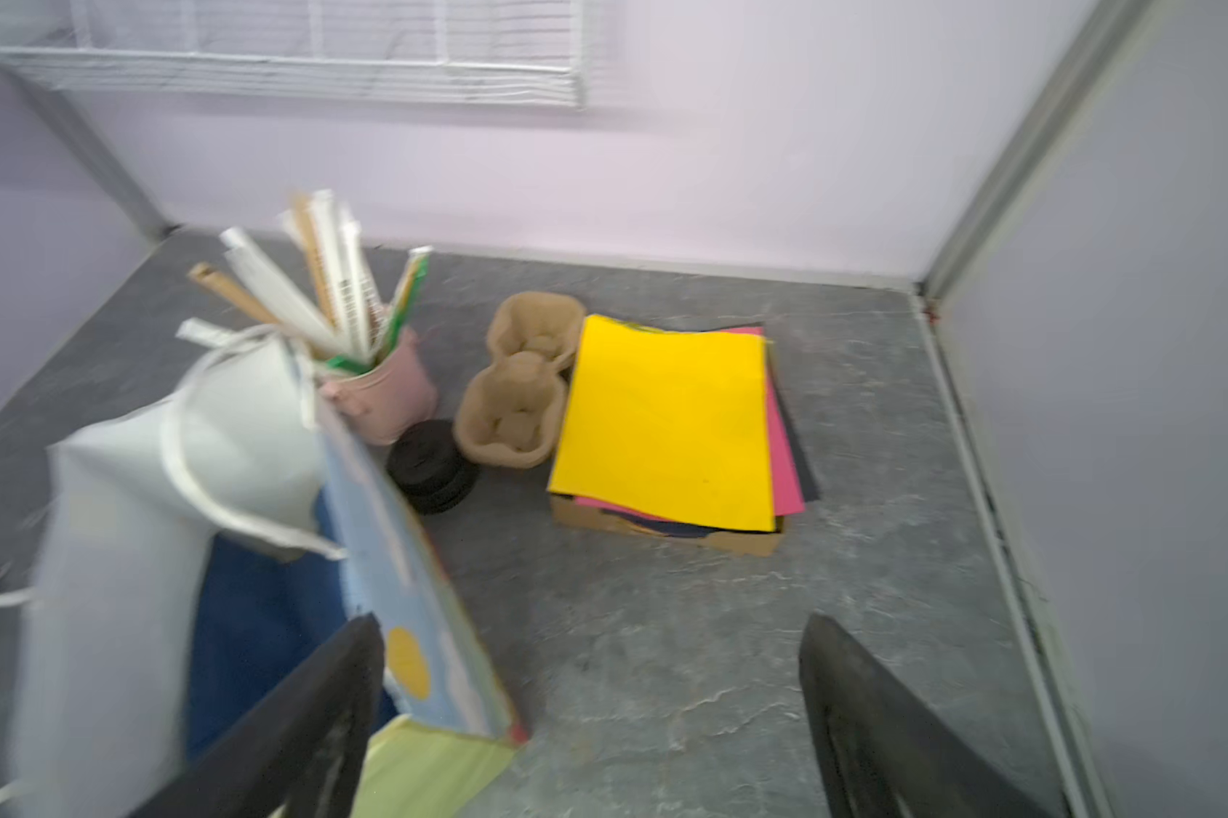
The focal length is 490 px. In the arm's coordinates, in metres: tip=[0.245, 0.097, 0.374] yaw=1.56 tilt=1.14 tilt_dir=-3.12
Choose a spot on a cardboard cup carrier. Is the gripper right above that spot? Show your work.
Cardboard cup carrier: pixel (524, 384)
Where the gripper would land: (608, 746)
Gap right in the image ≈ -0.080 m
Gap up in the image ≈ 0.289 m
Image right, in the arm's axes = (cos(yaw), sin(yaw)) = (cos(1.56), sin(1.56)) = (0.011, 1.000)
Image up, in the arm's axes = (-sin(yaw), cos(yaw)) = (-1.000, 0.011)
Move = gap right * image right + gap up * image up = -0.080 * (0.011, 1.000) + 0.289 * (-1.000, 0.011) = (-0.290, -0.077) m
Goal = tip + move = (0.245, 0.097) + (-0.290, -0.077) = (-0.045, 0.020) m
Distance to move = sqrt((-0.290)^2 + (-0.077)^2) = 0.300 m
Lined up (within 0.02 m)? 0.300 >= 0.02, so no
